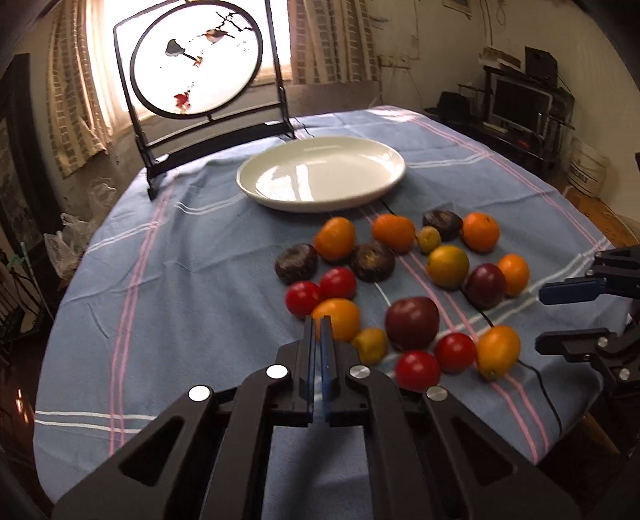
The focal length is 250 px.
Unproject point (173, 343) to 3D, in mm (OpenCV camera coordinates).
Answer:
(-126, 71, 182)

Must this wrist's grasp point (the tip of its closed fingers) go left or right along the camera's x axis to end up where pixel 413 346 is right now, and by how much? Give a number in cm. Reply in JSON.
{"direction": "right", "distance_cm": 6.5}

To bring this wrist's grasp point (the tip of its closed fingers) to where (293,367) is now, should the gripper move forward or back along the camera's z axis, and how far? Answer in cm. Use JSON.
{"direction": "back", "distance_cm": 4.7}

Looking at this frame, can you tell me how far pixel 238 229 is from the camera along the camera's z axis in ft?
0.972

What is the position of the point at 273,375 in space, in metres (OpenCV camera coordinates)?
(-0.014, 0.037, 0.074)

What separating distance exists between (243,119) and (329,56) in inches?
20.54

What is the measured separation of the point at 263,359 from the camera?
16.9cm

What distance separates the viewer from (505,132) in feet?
2.643

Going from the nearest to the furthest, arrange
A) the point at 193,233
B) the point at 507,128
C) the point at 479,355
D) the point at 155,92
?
the point at 479,355, the point at 193,233, the point at 155,92, the point at 507,128

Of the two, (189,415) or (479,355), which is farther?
(479,355)

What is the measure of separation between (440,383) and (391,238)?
0.137 meters

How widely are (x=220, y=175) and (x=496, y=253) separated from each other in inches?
18.91

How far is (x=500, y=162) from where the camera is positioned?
37.1 cm

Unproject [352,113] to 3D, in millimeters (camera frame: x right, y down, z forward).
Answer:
(121, -503, 708)

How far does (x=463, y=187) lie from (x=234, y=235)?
13.78 inches

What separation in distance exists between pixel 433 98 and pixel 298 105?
835mm

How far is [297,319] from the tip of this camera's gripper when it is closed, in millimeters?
66

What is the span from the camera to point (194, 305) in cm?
21.1

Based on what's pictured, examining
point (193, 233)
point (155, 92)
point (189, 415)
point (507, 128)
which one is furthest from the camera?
point (507, 128)

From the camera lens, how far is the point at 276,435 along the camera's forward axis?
12.7 cm

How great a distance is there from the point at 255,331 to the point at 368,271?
0.107 m

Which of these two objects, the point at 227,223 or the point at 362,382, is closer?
the point at 362,382

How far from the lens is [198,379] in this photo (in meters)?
0.158

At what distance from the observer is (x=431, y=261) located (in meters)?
0.194

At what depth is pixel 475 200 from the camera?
0.299 metres

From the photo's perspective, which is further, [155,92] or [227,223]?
[155,92]

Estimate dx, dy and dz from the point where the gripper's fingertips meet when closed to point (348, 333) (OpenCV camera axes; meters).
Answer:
(0.022, 0.013, 0.033)
